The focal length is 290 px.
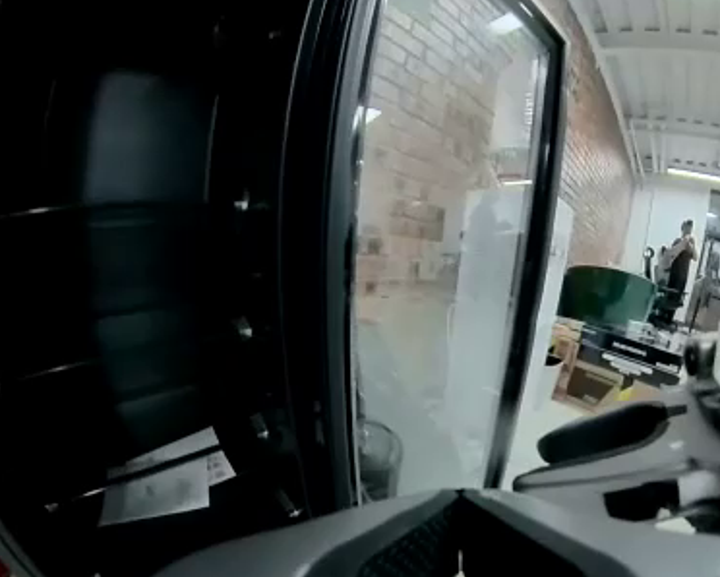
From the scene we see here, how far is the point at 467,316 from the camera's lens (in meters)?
0.401

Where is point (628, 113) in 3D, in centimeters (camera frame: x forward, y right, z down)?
(238.3, 290.0, -232.2)

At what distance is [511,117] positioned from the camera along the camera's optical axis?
36.6 cm

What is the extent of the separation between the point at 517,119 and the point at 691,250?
4330 mm

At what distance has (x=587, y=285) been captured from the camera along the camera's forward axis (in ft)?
5.305

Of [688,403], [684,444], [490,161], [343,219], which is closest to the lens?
[684,444]

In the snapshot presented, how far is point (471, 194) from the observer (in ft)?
1.185

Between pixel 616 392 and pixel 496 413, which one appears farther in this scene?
pixel 616 392

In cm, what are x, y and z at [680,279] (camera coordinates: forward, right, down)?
(234.1, 396.2, -35.9)

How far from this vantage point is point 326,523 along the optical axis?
6.9cm

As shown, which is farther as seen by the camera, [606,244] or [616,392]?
[606,244]

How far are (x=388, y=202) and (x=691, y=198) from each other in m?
5.093

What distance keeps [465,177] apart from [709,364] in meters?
0.328

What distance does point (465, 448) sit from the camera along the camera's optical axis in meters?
0.467

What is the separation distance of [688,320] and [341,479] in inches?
189.80

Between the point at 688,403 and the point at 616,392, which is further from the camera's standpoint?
the point at 616,392

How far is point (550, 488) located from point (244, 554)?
0.404 ft

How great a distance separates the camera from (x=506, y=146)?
37.3 centimetres

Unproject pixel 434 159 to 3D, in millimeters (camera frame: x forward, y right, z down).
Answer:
(318, 76, -147)

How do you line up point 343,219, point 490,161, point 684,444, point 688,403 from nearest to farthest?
point 684,444 < point 688,403 < point 343,219 < point 490,161

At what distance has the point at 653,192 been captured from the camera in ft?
9.491

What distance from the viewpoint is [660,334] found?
86.8cm

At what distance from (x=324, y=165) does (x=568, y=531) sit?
25.7 centimetres
